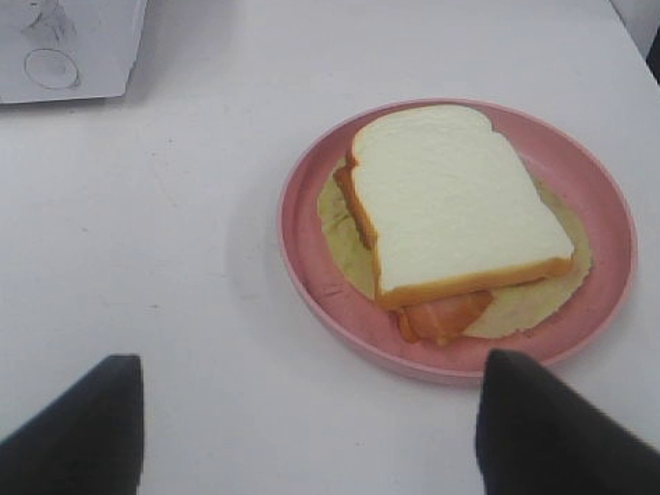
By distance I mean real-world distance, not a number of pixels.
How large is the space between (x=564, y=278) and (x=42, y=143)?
37.3 cm

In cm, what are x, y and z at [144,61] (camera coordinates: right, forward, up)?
(-15.3, 56.6, 15.3)

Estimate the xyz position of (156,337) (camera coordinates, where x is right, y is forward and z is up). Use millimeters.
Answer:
(-101, 404, -52)

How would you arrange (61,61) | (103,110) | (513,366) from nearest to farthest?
(513,366) → (61,61) → (103,110)

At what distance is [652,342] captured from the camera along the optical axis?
39.6 centimetres

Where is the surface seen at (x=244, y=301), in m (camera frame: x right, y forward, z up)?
(-0.052, 0.418, -0.032)

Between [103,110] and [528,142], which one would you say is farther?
[103,110]

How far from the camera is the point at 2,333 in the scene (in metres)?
0.410

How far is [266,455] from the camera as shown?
1.183ft

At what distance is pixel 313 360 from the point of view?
393 millimetres

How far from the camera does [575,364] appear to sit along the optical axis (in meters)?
0.389

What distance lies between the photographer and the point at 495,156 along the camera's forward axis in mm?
416

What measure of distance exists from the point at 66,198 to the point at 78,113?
0.088 meters

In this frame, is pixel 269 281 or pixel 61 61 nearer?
pixel 269 281

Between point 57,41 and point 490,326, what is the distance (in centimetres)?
34.0

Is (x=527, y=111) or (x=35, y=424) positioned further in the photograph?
(x=527, y=111)

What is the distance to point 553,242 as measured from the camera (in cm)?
37.7

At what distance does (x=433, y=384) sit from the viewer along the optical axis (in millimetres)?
383

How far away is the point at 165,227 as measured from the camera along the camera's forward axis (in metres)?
0.455

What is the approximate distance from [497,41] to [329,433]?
36.2 cm

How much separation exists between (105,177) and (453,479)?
0.304m

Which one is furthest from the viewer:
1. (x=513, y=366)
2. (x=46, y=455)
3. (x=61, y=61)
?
(x=61, y=61)
